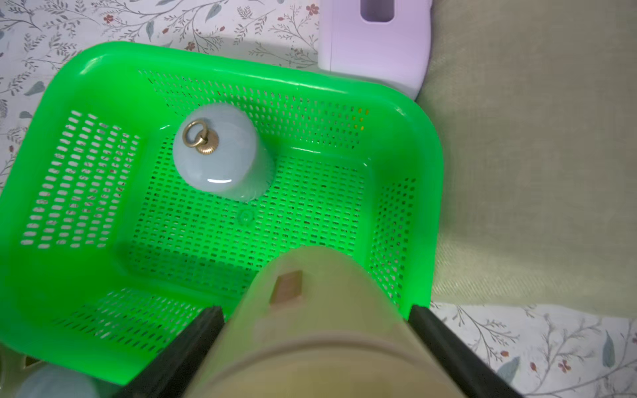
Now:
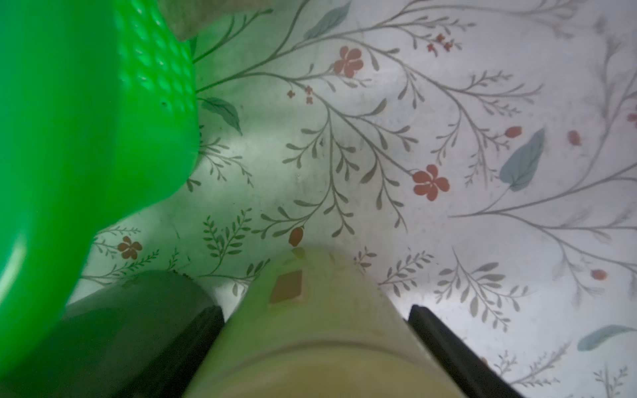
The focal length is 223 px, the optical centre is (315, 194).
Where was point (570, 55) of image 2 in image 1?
[533, 326]
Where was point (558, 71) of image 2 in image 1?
[527, 331]
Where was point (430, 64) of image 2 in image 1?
[469, 309]
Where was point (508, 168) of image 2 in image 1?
[501, 371]
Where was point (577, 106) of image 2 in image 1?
[535, 351]
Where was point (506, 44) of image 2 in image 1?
[505, 311]
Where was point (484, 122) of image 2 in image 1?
[492, 344]
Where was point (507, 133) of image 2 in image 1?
[502, 353]
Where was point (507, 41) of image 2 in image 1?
[505, 310]
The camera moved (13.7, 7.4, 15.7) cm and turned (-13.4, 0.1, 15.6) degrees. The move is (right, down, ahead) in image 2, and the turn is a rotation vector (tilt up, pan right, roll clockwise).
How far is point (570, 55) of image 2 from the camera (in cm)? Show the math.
Same point in image 1: (533, 326)
Lens distortion: small, but non-square pixels can throw off triangulation
Estimated depth ~ 11.5 cm
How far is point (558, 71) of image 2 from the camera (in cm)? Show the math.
Same point in image 1: (527, 331)
Lens distortion: small, but non-square pixels can throw off triangulation
Estimated depth ~ 11.6 cm
